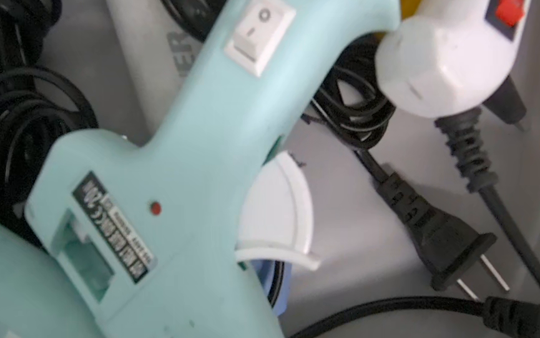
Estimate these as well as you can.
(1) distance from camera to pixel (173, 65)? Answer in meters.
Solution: Approximately 0.129 m.
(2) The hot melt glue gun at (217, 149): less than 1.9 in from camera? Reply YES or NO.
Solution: NO
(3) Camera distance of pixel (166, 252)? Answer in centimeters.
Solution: Depth: 9.9 cm.
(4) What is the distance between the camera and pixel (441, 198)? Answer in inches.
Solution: 6.7 in or so.
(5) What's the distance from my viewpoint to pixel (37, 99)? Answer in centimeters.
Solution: Depth: 12.9 cm.
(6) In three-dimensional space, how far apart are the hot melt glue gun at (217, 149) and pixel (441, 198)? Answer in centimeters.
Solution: 11.0 cm or so.
